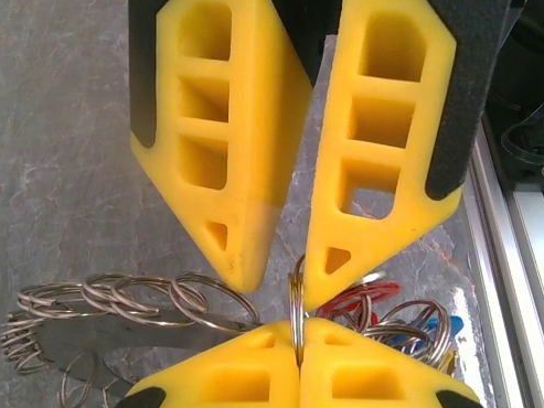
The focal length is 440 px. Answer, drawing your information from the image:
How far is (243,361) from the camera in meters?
0.07

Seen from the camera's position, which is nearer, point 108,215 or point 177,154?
point 177,154

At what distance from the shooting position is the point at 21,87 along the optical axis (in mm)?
408

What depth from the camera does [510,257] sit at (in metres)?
0.28

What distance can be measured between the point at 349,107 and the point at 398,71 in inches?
0.58

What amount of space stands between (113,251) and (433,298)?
0.21m

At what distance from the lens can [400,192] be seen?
0.243 ft

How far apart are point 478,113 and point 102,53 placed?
0.44m

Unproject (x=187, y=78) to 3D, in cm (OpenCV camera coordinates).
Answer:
(-1.6, -2.4, 8.1)

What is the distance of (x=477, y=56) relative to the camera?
6.5 cm

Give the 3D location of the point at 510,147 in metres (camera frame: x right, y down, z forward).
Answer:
(0.179, -0.043, 0.314)

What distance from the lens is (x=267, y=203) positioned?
96mm

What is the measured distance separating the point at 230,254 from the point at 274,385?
0.092ft

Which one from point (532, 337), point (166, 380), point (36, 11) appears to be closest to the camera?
point (166, 380)

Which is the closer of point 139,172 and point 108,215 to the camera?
point 108,215

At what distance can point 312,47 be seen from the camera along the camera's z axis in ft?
0.38

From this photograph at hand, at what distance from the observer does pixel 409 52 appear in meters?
0.07

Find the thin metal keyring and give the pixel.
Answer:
(298, 296)
